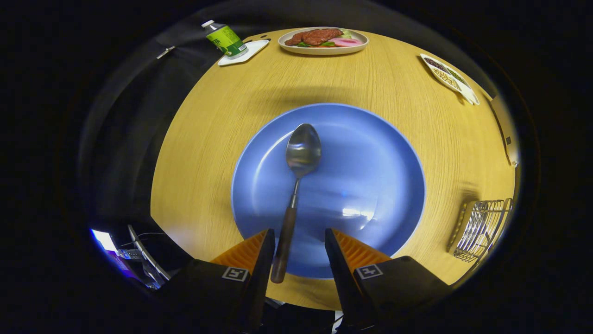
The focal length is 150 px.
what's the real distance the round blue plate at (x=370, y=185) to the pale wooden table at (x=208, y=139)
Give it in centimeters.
24.5 centimeters
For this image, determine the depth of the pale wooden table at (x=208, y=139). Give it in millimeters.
211 millimeters
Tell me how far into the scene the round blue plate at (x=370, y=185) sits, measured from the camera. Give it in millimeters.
145 millimeters
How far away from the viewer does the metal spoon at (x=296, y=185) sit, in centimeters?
15.8 centimeters
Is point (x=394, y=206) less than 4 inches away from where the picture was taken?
No
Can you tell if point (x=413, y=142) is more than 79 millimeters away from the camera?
Yes
